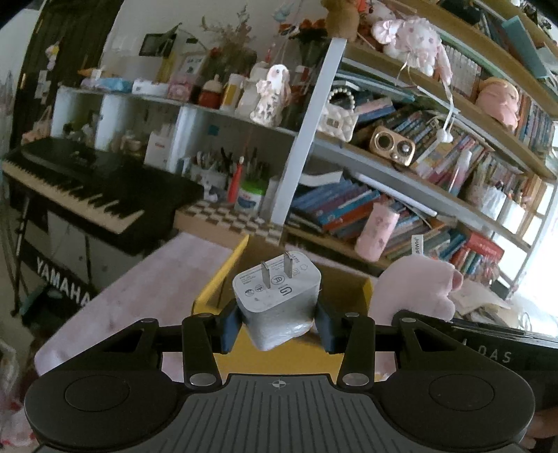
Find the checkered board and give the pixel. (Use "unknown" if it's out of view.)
(230, 216)

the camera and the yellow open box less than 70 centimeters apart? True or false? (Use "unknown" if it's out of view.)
true

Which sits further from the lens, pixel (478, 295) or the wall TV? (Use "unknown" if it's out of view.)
unknown

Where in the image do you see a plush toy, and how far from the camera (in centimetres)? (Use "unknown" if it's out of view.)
(415, 289), 17.2 centimeters

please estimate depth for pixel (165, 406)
approximately 4.4 centimeters

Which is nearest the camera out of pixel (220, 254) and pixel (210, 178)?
pixel (220, 254)

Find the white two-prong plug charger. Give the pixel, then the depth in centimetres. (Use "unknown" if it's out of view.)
(277, 296), 11.7 centimeters

